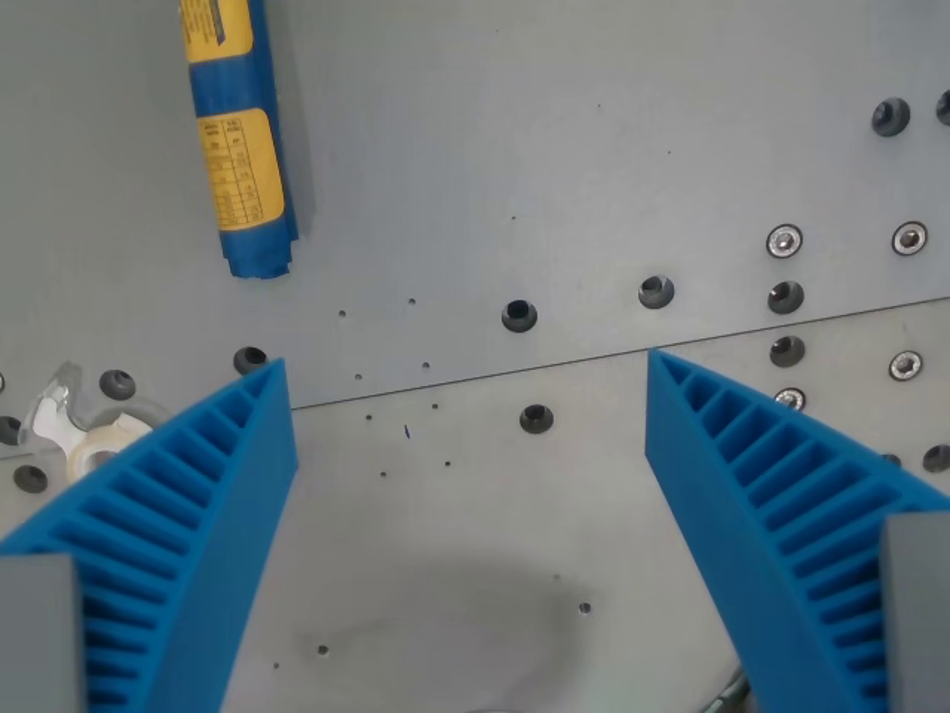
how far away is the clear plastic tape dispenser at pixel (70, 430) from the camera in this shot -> 477 mm.
